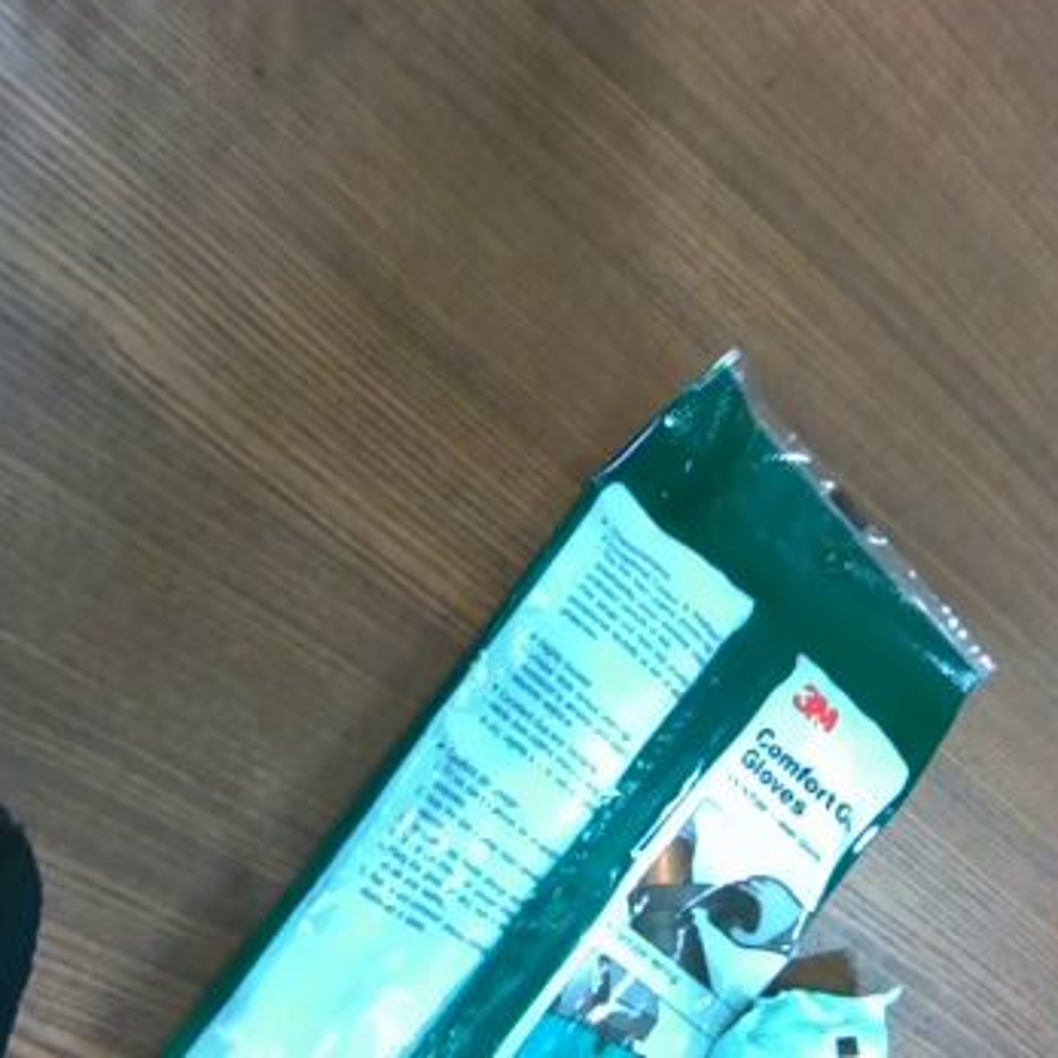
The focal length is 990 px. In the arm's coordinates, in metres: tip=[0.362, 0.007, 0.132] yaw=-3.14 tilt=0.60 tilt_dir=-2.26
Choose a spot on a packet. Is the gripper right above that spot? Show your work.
Packet: at (596, 843)
Going straight down, the gripper lands at: (296, 652)
Gap right in the image ≈ 0.072 m
Gap up in the image ≈ -0.050 m
Image right, in the arm's axes = (cos(yaw), sin(yaw)) = (cos(-3.14), sin(-3.14)) = (-1.000, -0.002)
Image up, in the arm's axes = (-sin(yaw), cos(yaw)) = (0.002, -1.000)
Move = gap right · image right + gap up · image up = 0.072 · (-1.000, -0.002) + (-0.050) · (0.002, -1.000) = (-0.072, 0.050) m
Goal = tip + move = (0.362, 0.007) + (-0.072, 0.050) = (0.290, 0.057) m
Length of the move = √((-0.072)² + 0.050²) = 0.088 m
Lined up (within 0.02 m)? 0.088 ≥ 0.02, so no
